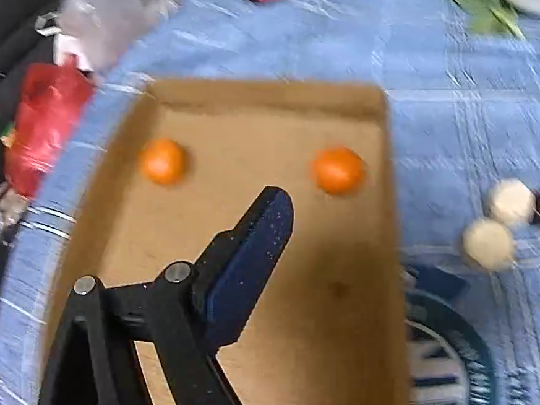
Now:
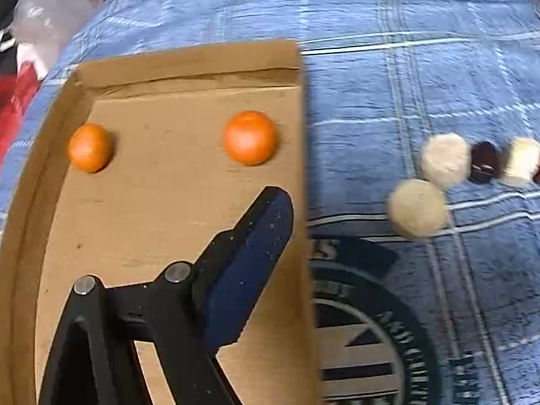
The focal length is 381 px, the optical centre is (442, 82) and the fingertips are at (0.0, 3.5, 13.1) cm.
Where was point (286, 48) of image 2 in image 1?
[372, 92]
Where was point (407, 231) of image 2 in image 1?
[476, 264]
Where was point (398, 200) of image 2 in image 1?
[469, 236]
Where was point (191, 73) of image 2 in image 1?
[273, 102]
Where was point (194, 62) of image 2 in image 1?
[277, 92]
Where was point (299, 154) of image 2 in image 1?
[383, 190]
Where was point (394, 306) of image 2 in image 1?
[462, 327]
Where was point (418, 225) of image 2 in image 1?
[486, 259]
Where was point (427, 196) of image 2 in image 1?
[494, 235]
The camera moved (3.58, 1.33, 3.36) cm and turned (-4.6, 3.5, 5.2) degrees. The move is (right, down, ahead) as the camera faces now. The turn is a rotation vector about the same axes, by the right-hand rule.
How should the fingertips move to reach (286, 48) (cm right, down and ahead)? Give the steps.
Same point in image 1: (372, 92)
Lens distortion: too large to triangulate
Depth by eye ≈ 24.0 cm
Right of the camera ≈ -10.4 cm
Down from the camera ≈ -2.3 cm
Offset = (right, down, depth) - fingertips = (-10.4, -2.3, 24.0) - (0.0, 3.5, 13.1) = (-10.4, -5.8, 10.9) cm
Between the fingers? no
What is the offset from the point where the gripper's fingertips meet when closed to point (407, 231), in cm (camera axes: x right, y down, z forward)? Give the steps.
Same point in image 1: (476, 264)
Lens distortion: too large to triangulate
Depth by eye ≈ 18.2 cm
Right of the camera ≈ -1.8 cm
Down from the camera ≈ 7.6 cm
Offset = (right, down, depth) - fingertips = (-1.8, 7.6, 18.2) - (0.0, 3.5, 13.1) = (-1.8, 4.1, 5.1) cm
Between the fingers? no
